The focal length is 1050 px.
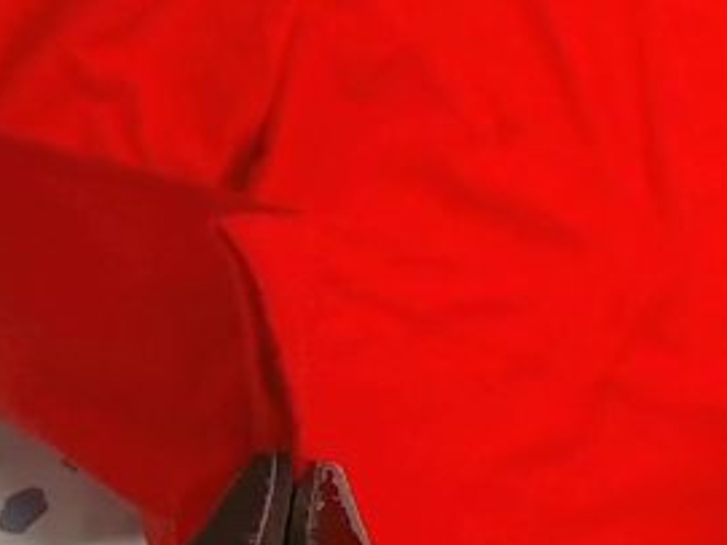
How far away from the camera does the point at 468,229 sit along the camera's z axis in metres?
0.412

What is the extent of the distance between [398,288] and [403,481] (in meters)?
0.074

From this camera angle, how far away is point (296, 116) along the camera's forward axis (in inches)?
13.78

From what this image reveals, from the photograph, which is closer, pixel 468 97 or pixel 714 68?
pixel 468 97

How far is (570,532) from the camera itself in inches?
18.36

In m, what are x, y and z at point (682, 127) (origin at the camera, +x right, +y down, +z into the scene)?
(0.155, -0.070, 0.511)

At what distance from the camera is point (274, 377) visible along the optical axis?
14.9cm

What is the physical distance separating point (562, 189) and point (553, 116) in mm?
31

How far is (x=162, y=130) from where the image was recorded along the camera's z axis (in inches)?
12.59

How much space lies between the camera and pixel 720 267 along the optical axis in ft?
1.771

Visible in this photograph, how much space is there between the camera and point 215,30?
1.078 ft

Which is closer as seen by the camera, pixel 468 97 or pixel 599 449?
pixel 468 97

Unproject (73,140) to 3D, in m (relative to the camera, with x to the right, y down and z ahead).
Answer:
(-0.084, -0.038, 0.302)

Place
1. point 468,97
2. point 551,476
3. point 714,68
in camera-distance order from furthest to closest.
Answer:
point 714,68 > point 551,476 > point 468,97

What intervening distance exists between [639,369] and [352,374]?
0.179 metres

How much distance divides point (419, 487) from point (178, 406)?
9.51 inches

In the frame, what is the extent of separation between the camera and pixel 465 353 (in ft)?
1.360

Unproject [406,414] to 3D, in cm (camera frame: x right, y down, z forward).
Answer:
(1.6, 5.4, 39.4)

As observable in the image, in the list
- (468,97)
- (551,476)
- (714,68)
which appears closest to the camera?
(468,97)

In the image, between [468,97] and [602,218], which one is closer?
[468,97]

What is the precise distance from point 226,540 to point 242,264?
0.184ft

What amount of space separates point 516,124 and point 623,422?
15.5 cm

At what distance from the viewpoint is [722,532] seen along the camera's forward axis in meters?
0.556
